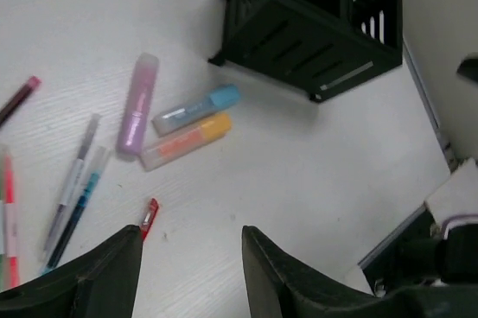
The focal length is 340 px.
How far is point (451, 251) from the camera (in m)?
0.44
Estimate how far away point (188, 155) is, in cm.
39.3
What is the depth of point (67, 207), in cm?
32.7
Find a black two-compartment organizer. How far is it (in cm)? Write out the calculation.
Location: (323, 38)
Opposite edges: (222, 42), (402, 42)
Apparent size = 402 - 222 = 180 px
Actual size ≈ 20.5 cm
Distance = focal length * actual size / apparent size = 340 * 20.5 / 180 = 38.7 cm
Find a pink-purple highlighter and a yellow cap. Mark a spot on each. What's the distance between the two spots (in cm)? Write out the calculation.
Pink-purple highlighter: at (143, 84), depth ≈ 37.5 cm
Yellow cap: at (213, 127), depth ≈ 39.3 cm
Gap across the image ≈ 9.1 cm
Depth gap = 39.3 - 37.5 = 1.8 cm
Total distance = sqrt(gap across the image^2 + depth gap^2) = sqrt(9.1^2 + 1.8^2) = 9.3 cm
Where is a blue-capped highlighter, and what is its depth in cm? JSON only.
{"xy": [221, 98], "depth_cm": 40.1}
